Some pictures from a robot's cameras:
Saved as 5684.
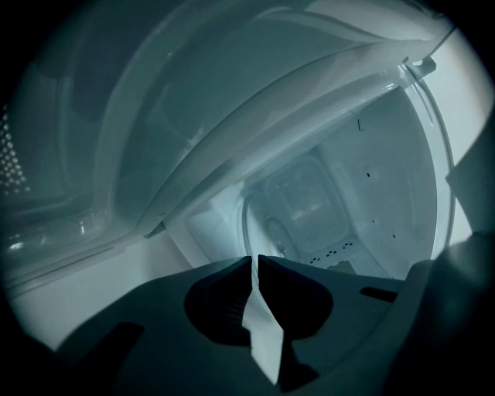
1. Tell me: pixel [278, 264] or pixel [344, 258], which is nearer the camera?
pixel [278, 264]
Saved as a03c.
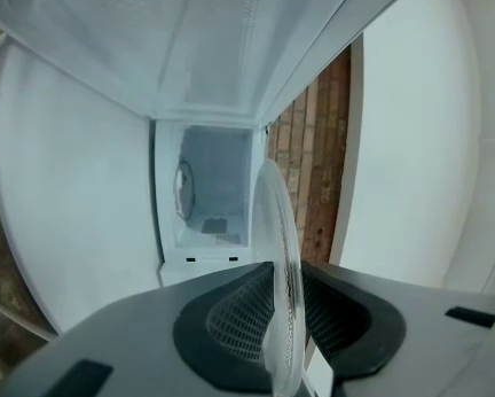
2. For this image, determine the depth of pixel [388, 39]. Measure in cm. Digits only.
45.9
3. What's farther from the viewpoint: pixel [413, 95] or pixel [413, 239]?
pixel [413, 239]
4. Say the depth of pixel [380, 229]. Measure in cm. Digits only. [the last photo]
74.8
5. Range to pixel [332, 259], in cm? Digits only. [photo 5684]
25.6
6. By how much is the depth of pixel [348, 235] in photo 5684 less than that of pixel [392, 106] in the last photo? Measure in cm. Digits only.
30.6
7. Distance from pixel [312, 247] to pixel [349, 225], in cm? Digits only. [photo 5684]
11.8
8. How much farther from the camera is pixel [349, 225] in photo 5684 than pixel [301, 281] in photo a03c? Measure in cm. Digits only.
15.4
